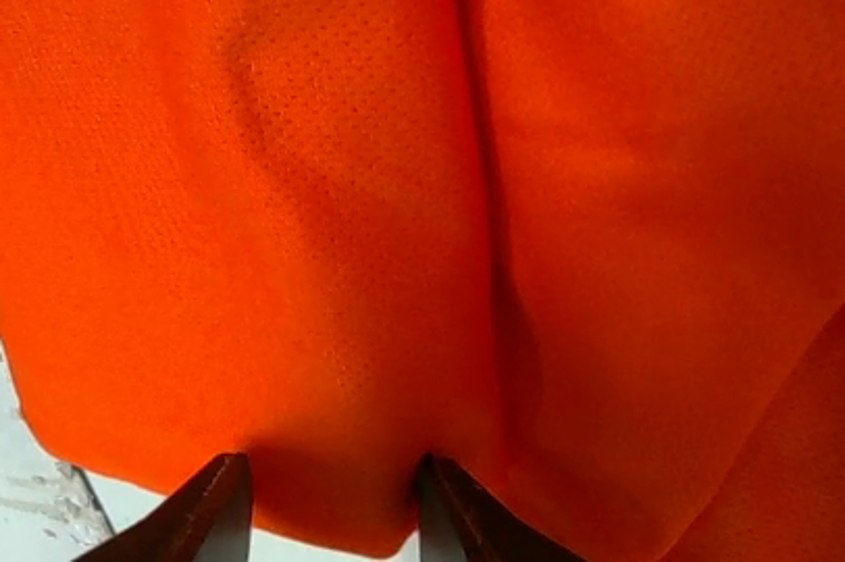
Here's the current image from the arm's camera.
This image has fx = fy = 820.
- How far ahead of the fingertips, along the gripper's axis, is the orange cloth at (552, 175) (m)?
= 0.016
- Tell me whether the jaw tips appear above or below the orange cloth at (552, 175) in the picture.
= below
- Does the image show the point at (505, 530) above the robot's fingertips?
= no
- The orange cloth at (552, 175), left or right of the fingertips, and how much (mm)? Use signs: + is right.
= +32
